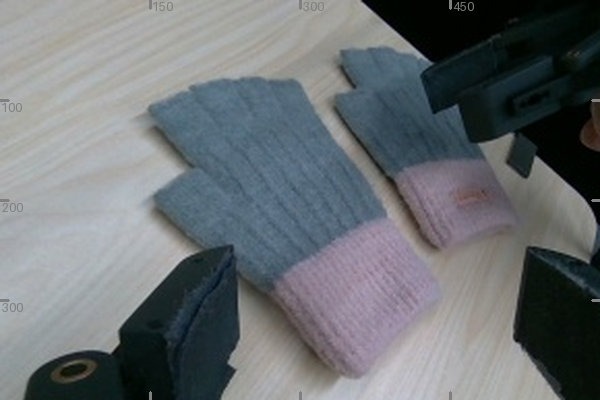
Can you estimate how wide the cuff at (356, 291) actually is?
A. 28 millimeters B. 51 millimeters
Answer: B
